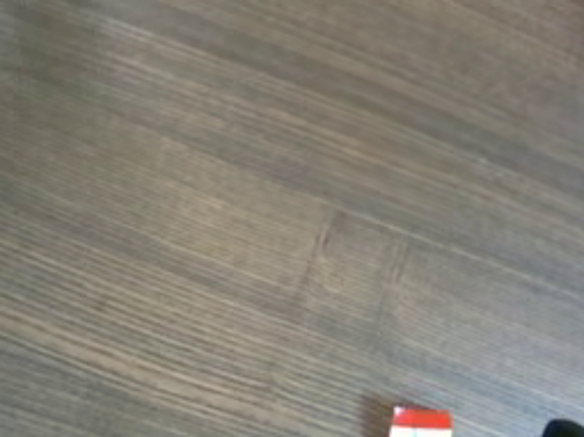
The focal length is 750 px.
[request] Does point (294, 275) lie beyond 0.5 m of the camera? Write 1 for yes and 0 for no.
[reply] 0
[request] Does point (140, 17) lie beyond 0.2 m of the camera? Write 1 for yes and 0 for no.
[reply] 1
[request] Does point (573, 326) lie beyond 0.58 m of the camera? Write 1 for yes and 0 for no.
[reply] 0
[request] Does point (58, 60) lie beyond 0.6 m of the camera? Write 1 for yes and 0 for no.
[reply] 0
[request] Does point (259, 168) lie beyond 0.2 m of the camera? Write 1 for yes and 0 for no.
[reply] 1
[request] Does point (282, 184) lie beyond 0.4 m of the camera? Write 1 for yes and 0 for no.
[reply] 0
